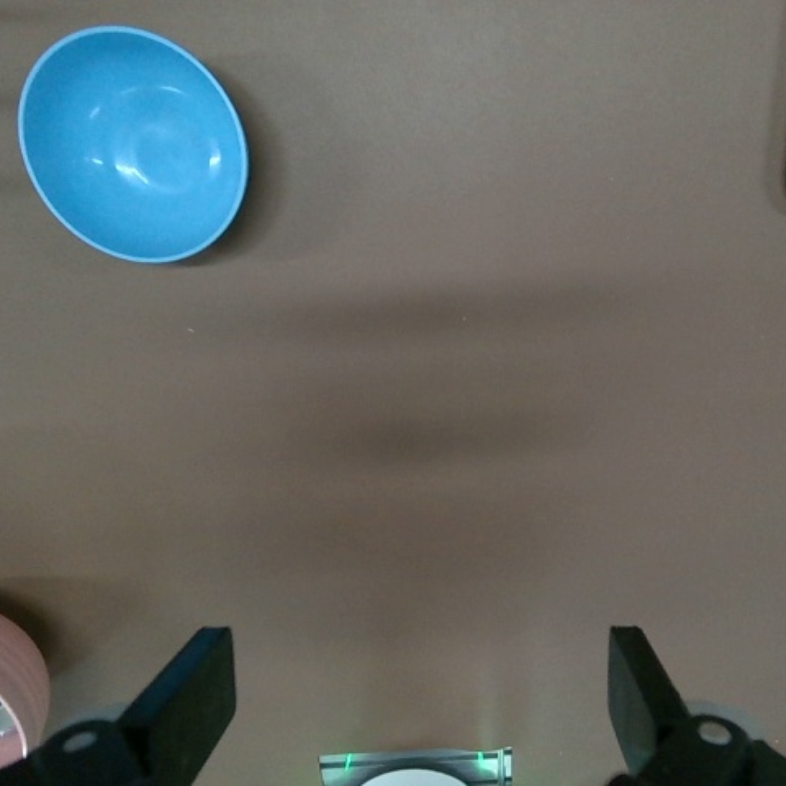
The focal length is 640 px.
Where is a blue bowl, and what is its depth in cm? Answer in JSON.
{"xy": [133, 143], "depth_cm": 42.0}
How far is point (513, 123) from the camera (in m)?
0.436
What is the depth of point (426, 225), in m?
0.456
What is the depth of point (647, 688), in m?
0.119
